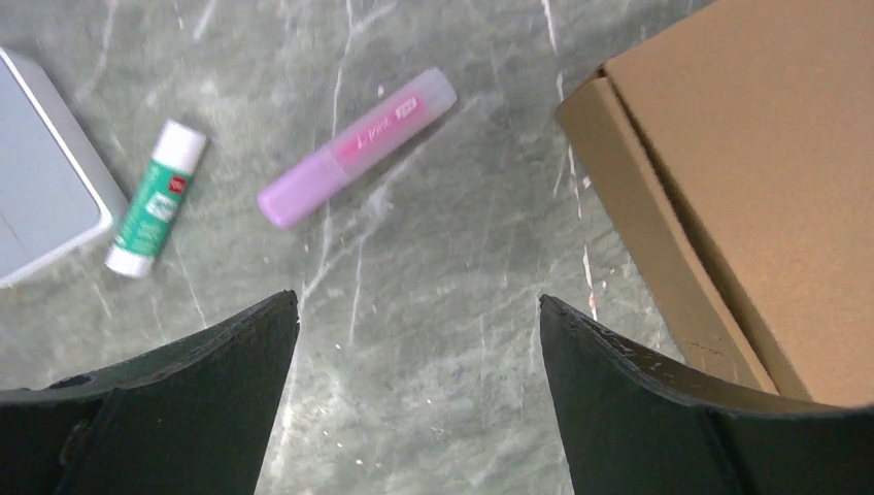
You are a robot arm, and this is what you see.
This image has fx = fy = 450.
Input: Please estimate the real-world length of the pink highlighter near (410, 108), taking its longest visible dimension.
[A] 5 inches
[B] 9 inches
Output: A
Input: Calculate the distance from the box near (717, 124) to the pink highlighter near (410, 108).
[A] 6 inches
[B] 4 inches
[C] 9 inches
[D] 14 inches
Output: A
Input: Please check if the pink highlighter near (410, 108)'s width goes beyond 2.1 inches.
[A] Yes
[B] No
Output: B
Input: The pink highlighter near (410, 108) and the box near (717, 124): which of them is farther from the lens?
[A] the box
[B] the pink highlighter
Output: B
